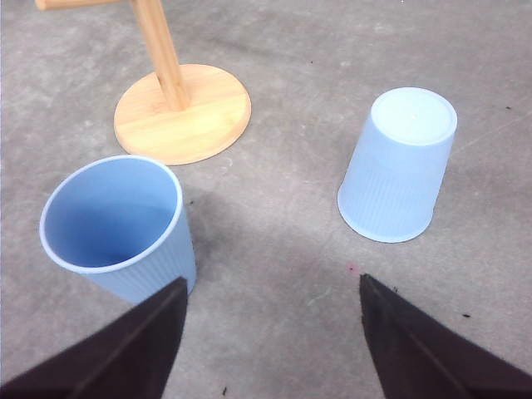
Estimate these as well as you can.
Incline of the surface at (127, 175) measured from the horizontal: 82 degrees
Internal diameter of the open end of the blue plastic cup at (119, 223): 3.0 inches
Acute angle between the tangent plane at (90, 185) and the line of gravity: 8 degrees
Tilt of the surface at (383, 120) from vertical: 81 degrees
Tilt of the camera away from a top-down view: 35 degrees
